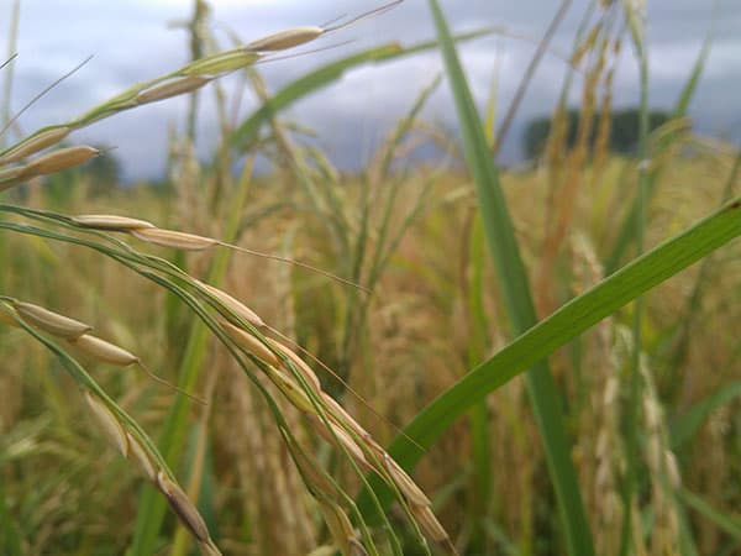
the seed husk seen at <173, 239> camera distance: 0.123 m
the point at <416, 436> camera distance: 0.174 m
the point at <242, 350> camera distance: 0.120 m
